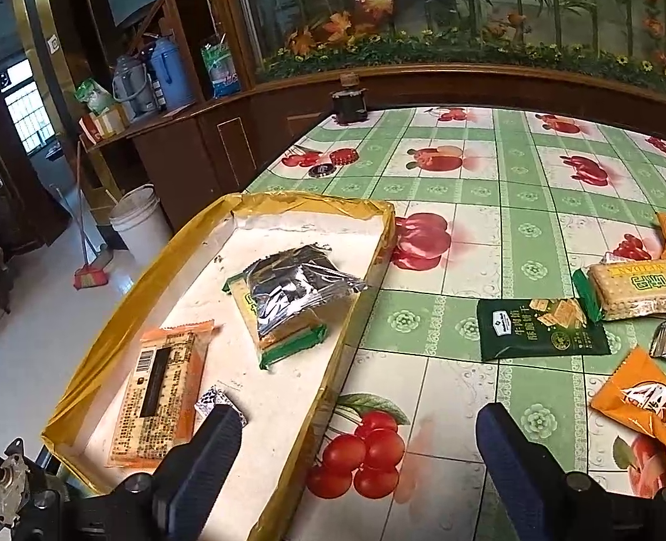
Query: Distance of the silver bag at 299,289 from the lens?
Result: Approximately 8.6 inches
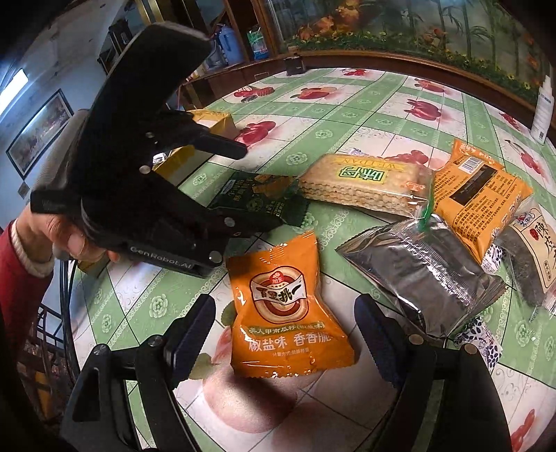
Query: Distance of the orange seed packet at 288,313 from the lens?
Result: Approximately 4.6 inches
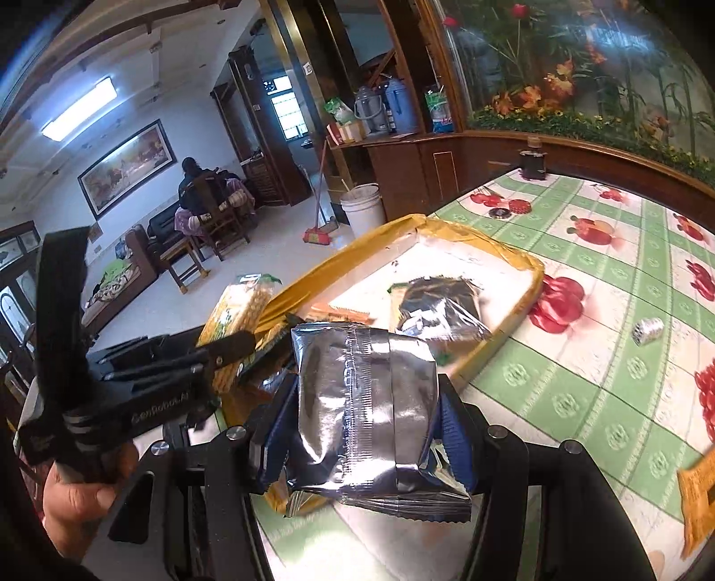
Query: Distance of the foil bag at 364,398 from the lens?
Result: Approximately 3.9 inches
